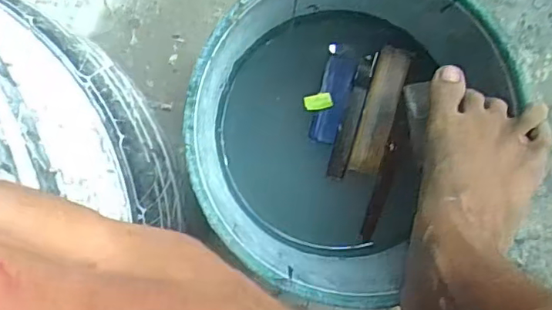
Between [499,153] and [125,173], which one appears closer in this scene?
[499,153]

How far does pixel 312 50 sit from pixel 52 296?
586 mm

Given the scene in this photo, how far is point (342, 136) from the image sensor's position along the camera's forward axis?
2.186 feet

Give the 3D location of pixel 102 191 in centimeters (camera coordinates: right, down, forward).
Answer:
(-14.0, 2.9, 45.4)

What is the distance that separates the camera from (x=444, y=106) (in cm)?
51.0

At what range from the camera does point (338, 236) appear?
26.14 inches

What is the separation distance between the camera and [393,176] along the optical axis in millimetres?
668

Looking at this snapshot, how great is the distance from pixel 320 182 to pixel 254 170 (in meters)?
0.08

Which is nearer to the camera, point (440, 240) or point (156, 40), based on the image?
point (440, 240)

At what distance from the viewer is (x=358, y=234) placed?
2.184 ft

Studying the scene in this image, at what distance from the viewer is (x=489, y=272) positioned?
0.38m

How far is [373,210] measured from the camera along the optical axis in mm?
668

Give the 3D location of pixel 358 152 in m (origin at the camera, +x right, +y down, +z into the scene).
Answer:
(0.097, -0.003, 0.667)

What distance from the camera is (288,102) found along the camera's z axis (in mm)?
669

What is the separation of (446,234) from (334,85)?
282mm

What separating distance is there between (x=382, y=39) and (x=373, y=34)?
0.044 ft

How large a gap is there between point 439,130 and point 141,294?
0.42 m

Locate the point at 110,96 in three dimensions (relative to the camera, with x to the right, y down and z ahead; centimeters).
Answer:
(-17.7, -6.3, 60.5)

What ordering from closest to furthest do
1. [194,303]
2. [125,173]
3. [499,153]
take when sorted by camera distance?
[194,303] → [499,153] → [125,173]

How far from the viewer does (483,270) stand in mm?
382

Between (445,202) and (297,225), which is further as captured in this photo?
(297,225)

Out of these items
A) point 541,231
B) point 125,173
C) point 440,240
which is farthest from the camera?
point 541,231

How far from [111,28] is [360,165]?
426mm
